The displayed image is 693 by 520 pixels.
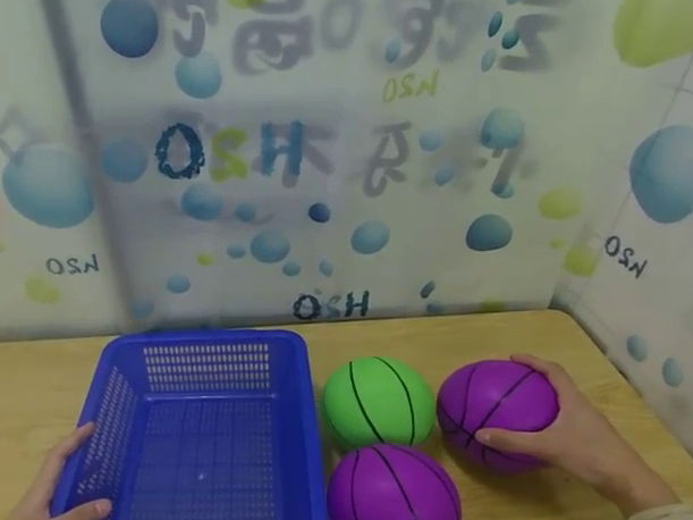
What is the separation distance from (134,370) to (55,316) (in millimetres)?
213

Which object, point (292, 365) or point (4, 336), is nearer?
point (292, 365)

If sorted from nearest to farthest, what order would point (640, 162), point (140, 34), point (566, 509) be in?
1. point (140, 34)
2. point (566, 509)
3. point (640, 162)

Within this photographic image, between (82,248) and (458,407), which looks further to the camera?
(82,248)

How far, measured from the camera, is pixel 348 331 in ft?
2.92

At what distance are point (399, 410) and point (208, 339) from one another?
0.26 m

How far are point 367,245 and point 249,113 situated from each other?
27.9 cm

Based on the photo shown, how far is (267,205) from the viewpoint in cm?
76.1

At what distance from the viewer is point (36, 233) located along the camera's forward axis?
2.266 feet

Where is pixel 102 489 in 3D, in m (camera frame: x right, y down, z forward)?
(-0.263, 0.280, 0.543)

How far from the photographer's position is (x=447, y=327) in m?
0.90

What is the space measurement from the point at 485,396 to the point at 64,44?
63.3cm

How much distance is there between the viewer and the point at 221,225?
77.0 centimetres

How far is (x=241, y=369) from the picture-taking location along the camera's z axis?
71.2cm

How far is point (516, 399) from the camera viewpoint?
2.023 feet

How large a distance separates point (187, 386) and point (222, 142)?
0.37 m

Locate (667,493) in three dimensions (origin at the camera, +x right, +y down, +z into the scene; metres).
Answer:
(0.269, 0.224, 0.527)

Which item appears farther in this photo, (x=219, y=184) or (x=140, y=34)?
(x=219, y=184)

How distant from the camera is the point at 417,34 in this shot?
2.215 feet

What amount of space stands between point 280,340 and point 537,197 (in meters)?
0.42

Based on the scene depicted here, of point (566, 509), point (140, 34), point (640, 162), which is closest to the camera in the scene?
point (140, 34)

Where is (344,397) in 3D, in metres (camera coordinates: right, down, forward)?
(-0.004, 0.172, 0.615)

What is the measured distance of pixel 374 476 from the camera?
524mm
